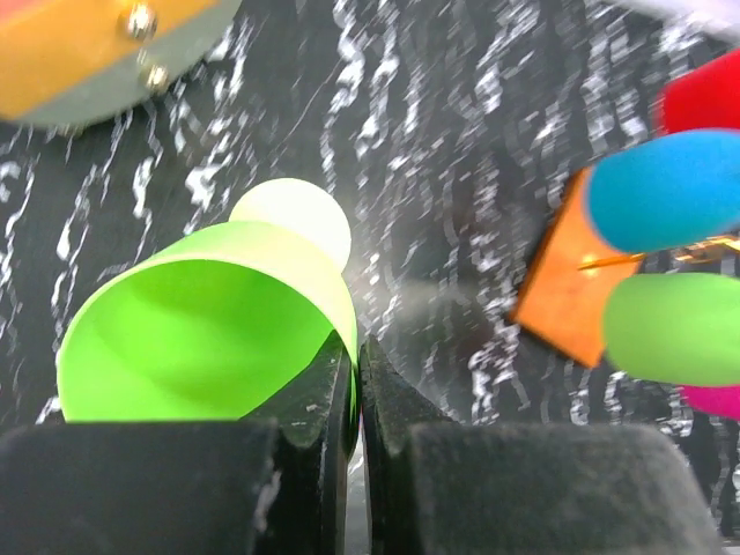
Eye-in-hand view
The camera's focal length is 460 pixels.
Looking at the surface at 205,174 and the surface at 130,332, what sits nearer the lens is the surface at 130,332.
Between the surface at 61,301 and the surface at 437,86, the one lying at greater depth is the surface at 437,86.
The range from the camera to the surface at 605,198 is 13.0 inches.
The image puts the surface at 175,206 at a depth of 16.9 inches.
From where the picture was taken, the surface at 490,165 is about 20.8 inches away.
